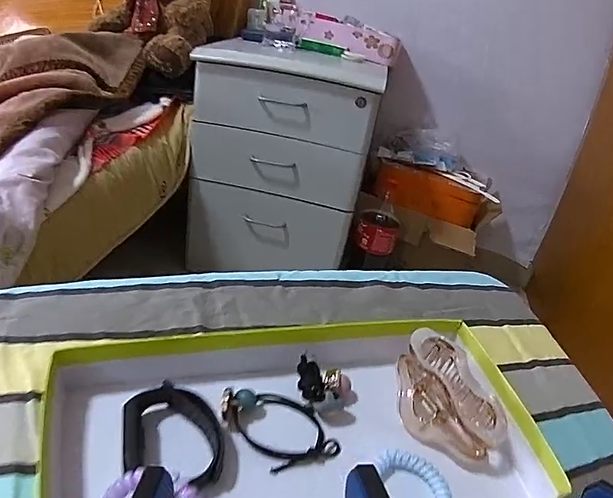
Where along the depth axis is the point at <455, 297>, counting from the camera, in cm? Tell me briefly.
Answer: The depth of the point at <455, 297> is 42.0 cm.
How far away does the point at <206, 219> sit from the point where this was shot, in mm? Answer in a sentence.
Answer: From where the picture was taken, the point at <206, 219> is about 1127 mm away.
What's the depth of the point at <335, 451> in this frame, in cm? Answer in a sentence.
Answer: From the viewpoint of this photo, the point at <335, 451> is 24.9 cm away.
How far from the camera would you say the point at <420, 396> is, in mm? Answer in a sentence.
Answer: The point at <420, 396> has a depth from the camera of 271 mm.
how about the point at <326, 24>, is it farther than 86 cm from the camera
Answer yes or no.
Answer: Yes.
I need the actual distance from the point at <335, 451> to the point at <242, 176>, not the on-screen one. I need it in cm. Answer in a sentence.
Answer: The direct distance between the point at <335, 451> and the point at <242, 176> works out to 87.0 cm.
